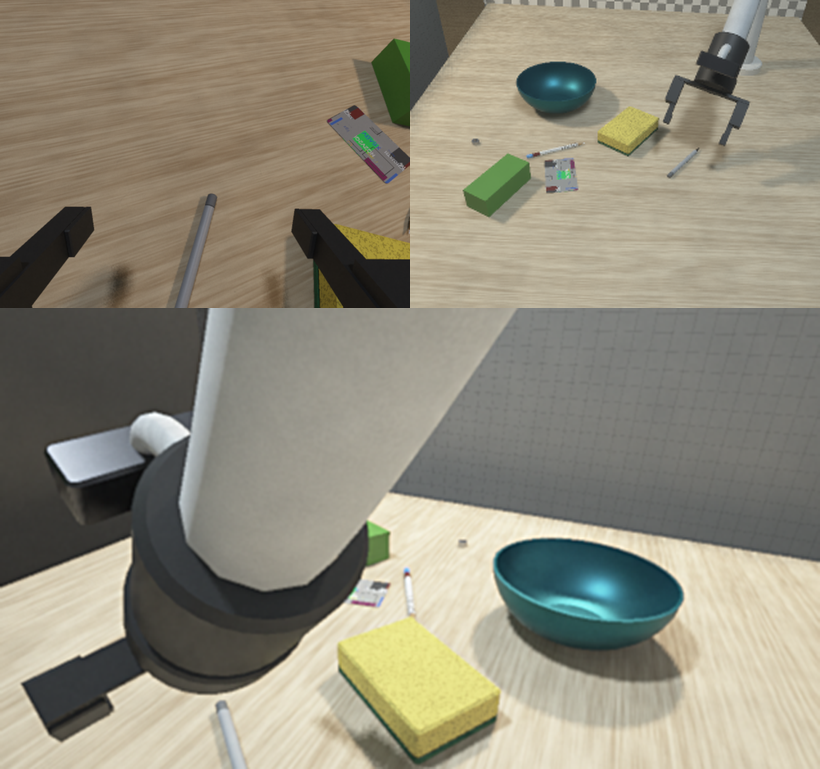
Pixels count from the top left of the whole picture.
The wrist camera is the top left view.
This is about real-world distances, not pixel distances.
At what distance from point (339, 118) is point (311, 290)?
0.601ft

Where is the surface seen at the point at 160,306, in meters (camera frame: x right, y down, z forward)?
(-0.030, 0.101, 0.154)

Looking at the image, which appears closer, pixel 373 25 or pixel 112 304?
pixel 112 304

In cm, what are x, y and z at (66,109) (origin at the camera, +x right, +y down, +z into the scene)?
(-12.7, -4.1, 21.4)

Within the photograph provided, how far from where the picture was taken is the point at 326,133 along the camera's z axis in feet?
0.823

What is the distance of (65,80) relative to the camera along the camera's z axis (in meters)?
0.229

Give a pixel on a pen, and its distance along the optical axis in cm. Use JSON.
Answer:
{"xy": [196, 253], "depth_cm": 16.6}

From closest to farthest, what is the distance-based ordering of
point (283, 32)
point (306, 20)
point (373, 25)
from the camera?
point (283, 32) < point (306, 20) < point (373, 25)

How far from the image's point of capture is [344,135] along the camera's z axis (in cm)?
25.3

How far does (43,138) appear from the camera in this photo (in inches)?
7.77

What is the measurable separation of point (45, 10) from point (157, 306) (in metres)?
0.332

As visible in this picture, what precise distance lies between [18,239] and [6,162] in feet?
0.208

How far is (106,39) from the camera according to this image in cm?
26.5

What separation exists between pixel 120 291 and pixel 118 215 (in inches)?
2.01

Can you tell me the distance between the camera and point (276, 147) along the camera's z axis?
0.232m

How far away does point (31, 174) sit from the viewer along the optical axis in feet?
0.596

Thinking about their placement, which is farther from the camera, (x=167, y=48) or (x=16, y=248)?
(x=167, y=48)

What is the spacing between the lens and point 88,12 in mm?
282

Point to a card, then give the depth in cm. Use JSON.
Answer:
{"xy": [370, 143], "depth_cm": 25.3}
